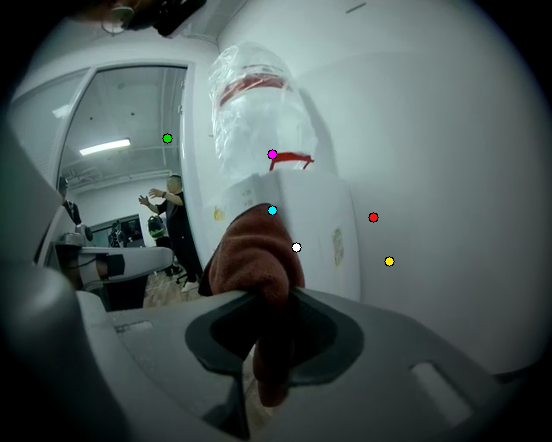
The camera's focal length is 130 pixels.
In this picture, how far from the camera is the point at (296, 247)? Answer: 124 mm.
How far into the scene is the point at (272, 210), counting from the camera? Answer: 120 mm.
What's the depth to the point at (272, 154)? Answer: 214 mm.
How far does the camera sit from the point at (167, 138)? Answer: 2341 mm.
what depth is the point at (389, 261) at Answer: 264 mm.
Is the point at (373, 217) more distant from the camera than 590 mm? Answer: No.
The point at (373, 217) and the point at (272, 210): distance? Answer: 295 mm.
